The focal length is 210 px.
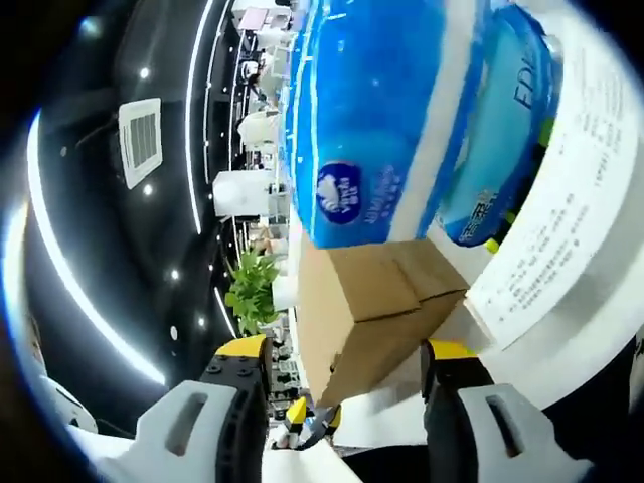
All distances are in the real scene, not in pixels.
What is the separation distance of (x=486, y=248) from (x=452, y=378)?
0.293 feet

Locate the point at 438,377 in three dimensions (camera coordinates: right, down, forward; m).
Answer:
(0.040, 0.053, 0.066)

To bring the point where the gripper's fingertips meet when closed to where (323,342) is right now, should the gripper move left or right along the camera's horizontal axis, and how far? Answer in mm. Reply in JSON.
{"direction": "left", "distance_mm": 23}

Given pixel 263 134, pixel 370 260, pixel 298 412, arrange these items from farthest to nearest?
pixel 263 134 → pixel 298 412 → pixel 370 260

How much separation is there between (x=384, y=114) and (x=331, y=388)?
226 mm

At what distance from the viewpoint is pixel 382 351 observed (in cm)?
14.4

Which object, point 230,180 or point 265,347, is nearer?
point 265,347

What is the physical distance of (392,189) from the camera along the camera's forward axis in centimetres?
6.3

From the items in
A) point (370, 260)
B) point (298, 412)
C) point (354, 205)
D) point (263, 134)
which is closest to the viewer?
point (354, 205)

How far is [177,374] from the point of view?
2266 millimetres

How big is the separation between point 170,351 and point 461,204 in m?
3.912

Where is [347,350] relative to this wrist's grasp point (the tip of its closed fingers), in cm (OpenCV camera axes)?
(-0.5, 0.9, -0.9)

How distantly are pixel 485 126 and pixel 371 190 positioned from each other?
5.9 cm

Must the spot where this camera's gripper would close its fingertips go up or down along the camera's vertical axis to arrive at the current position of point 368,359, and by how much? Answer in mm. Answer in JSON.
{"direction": "down", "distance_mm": 34}

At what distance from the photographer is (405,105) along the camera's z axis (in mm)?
46

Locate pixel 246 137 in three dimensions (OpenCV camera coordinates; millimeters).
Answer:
(-1192, -1399, 2302)

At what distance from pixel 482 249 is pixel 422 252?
0.048 m

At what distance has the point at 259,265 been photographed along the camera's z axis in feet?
2.704

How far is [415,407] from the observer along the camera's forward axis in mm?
173

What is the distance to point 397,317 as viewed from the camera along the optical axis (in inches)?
4.23

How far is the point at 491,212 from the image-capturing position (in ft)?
0.269

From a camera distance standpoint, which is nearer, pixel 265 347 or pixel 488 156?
pixel 488 156

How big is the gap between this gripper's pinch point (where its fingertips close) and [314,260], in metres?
0.070

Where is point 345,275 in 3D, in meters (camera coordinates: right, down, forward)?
(0.004, 0.017, 0.122)

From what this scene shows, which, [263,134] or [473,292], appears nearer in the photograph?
[473,292]

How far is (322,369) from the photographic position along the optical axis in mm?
172

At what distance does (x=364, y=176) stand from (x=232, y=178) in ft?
18.139
